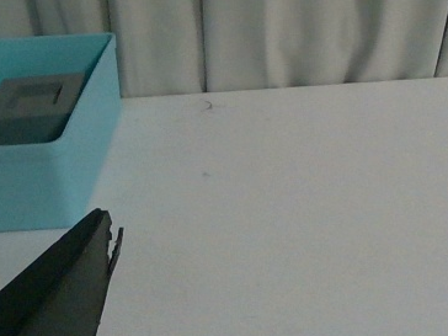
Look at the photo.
How much more must the gripper move forward for its fingers to be level with the box at <21, 195>? Reply in plain English. Something like 257 mm.
Is the box at <21, 195> sitting left or right of the fingertips? Reply in plain English. Left, as far as I can tell.
